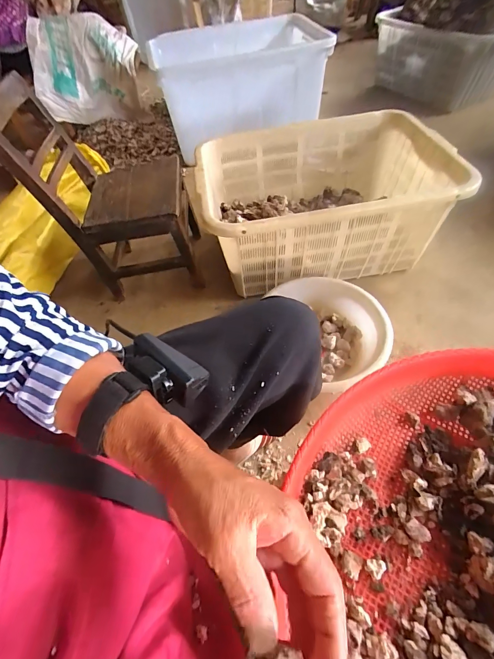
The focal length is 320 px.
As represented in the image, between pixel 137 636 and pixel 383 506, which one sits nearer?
pixel 137 636

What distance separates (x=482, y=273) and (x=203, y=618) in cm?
103.9

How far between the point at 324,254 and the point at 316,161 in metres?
0.478

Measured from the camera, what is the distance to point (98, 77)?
1.393m

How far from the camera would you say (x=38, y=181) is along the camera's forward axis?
0.681 meters

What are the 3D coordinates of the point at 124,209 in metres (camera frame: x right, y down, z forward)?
(-0.291, -0.285, 0.761)

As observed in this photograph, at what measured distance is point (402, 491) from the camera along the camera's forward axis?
0.366m

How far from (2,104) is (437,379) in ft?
3.065

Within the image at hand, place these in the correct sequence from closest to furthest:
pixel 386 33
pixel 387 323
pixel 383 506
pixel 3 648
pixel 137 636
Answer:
pixel 3 648
pixel 137 636
pixel 383 506
pixel 387 323
pixel 386 33

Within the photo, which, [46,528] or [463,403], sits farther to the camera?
[463,403]

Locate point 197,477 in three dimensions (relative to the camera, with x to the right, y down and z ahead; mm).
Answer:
(-31, 91, 196)

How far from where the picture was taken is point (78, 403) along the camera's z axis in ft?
0.784

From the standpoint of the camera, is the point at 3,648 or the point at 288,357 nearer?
the point at 3,648

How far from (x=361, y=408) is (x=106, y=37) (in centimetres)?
174.6

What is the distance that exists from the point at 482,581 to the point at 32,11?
212.2 cm

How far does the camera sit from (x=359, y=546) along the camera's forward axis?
1.119ft

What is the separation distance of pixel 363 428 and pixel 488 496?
134 millimetres

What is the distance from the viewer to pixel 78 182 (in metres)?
0.999

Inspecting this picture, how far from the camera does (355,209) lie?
27.21 inches

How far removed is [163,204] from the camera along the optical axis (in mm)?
766

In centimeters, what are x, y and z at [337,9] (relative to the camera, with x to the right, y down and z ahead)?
(58.0, -205.5, 205.4)

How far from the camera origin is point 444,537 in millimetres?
341

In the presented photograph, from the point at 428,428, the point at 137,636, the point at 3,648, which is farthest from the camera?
the point at 428,428
